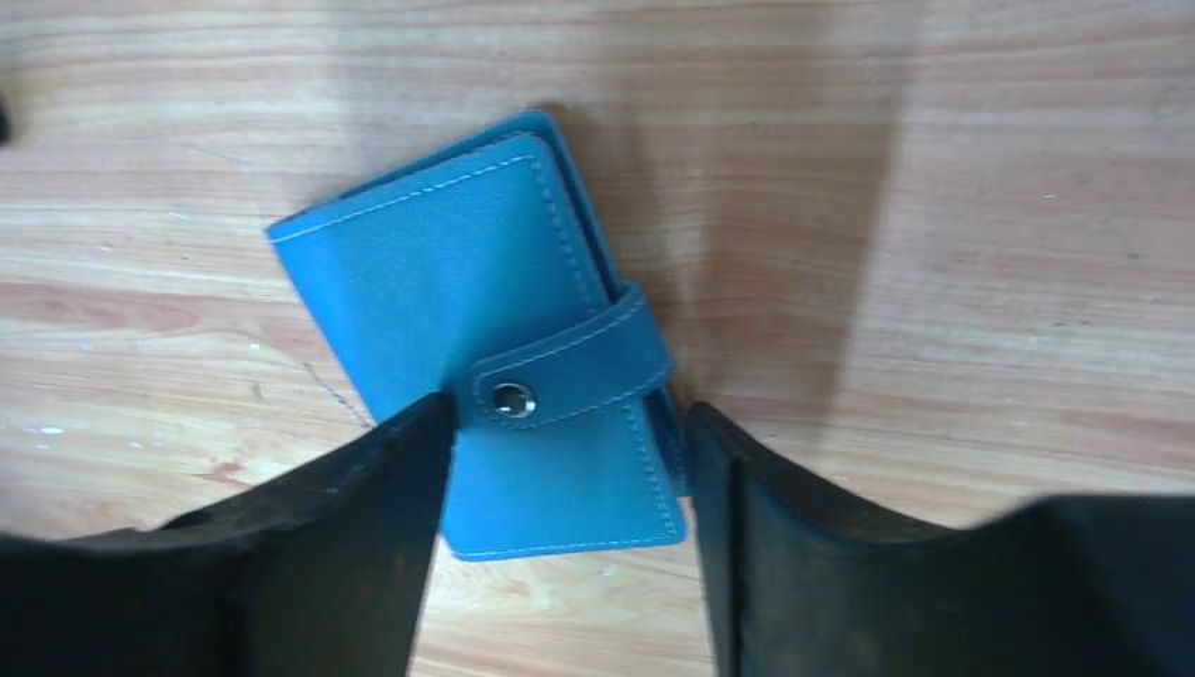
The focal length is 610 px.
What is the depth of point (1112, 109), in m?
0.104
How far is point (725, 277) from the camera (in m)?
0.135
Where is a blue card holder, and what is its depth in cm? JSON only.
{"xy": [467, 295], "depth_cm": 13.1}
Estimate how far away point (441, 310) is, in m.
0.134
